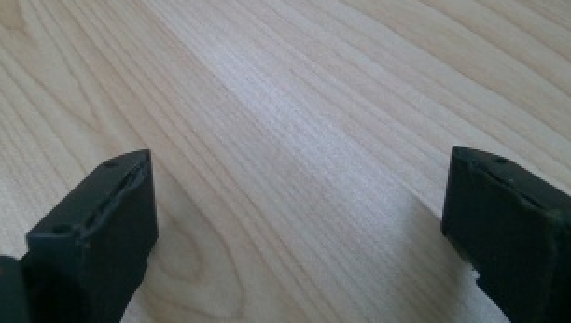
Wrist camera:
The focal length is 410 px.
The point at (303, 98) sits 12.4 centimetres from the camera.
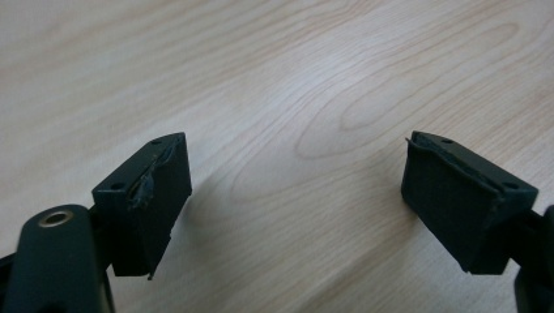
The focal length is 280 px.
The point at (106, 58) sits 13.8 centimetres from the camera.
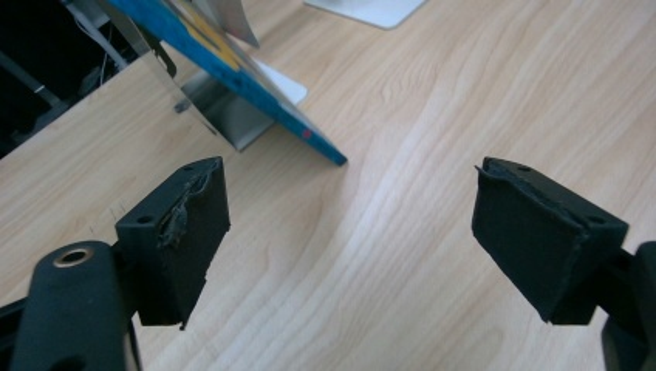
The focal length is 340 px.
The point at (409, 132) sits 24.4 centimetres from the camera.
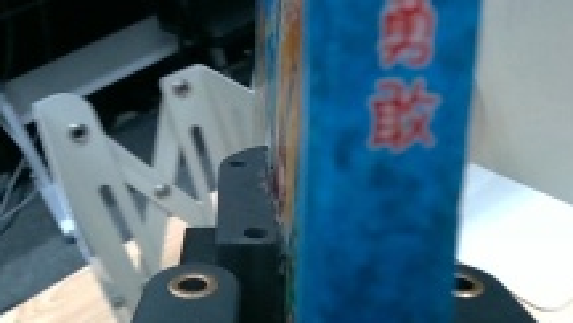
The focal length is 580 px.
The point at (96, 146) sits 29.5 centimetres from the camera.
